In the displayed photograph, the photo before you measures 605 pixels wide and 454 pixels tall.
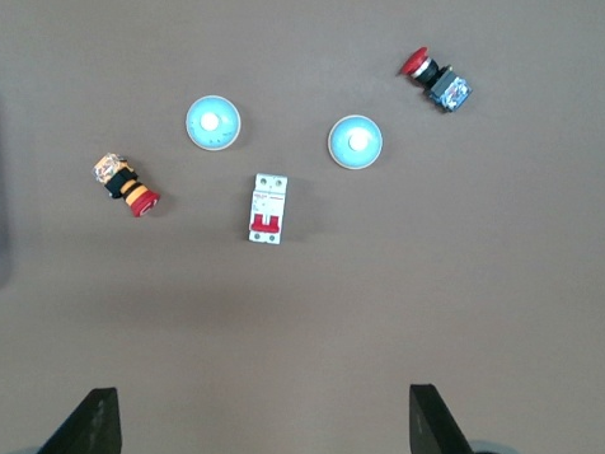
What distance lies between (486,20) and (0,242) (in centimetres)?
65.2

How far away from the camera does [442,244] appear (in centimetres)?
62.0

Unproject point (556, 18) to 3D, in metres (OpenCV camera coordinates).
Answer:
(0.300, -0.247, 0.576)

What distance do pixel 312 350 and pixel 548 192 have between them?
35.7cm

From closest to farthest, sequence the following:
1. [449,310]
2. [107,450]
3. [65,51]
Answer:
[107,450]
[65,51]
[449,310]

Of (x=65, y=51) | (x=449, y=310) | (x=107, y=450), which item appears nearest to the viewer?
(x=107, y=450)

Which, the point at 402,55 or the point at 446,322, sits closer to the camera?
the point at 402,55

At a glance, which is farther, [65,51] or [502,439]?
[502,439]

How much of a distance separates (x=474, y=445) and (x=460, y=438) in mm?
629

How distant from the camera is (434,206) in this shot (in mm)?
612

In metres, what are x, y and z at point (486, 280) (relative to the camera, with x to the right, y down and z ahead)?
(0.233, 0.068, 0.629)

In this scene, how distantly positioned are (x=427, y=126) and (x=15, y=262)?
54.0 cm

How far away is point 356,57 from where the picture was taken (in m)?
0.580

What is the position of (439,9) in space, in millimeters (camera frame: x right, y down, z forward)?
(161, -256, 572)

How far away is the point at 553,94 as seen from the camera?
0.591 m

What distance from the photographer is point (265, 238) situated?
55.9 centimetres

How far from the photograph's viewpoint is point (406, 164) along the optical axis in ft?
1.977

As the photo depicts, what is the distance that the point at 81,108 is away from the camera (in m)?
0.583

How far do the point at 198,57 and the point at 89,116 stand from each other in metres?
0.150

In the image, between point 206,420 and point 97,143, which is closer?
point 97,143

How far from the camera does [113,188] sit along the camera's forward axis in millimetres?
571

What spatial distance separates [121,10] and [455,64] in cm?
40.0

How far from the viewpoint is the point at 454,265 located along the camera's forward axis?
2.048ft
